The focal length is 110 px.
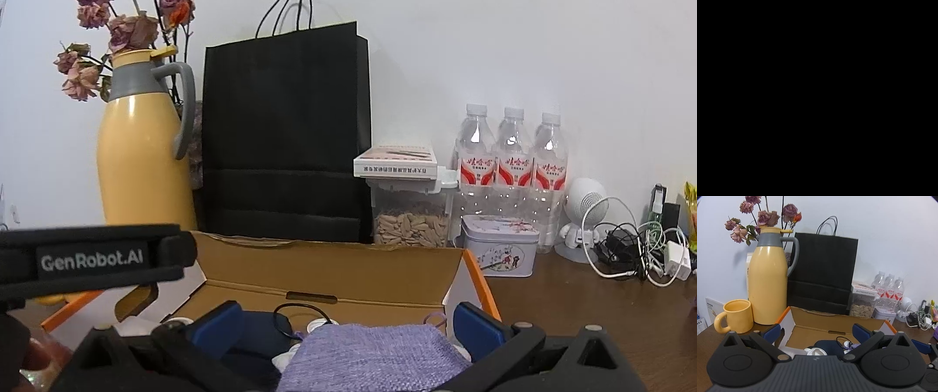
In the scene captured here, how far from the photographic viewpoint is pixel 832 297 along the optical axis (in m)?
0.440

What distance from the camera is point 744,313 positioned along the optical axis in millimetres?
269

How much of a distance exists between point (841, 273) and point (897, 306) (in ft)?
1.245

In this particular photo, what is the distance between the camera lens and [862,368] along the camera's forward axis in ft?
0.153

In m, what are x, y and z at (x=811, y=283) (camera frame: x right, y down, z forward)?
(-0.019, -0.051, 0.441)

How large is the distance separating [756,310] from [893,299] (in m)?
0.603

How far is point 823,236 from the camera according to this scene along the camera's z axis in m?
0.388

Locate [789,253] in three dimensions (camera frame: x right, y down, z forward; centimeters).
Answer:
(-11.3, -17.8, 43.6)

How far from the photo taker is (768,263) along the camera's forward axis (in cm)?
29.2

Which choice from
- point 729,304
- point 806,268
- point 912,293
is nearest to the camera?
point 729,304

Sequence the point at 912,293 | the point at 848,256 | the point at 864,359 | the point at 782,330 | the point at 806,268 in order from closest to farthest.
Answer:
1. the point at 864,359
2. the point at 782,330
3. the point at 848,256
4. the point at 806,268
5. the point at 912,293

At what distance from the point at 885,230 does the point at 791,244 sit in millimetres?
484

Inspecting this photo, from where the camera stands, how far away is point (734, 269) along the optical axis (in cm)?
57.9

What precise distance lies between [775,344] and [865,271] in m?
0.488

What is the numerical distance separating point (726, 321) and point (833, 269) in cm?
41.0

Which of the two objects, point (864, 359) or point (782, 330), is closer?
point (864, 359)

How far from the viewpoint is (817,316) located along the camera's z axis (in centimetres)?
34.4

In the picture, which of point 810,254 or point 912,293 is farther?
point 912,293

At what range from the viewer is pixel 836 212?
0.429 metres

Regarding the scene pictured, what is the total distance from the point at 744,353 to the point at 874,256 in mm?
583

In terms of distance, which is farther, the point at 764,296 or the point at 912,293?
the point at 912,293

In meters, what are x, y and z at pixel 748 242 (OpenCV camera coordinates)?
(-0.277, -0.218, 0.353)

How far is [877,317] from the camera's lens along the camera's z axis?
43.1 centimetres
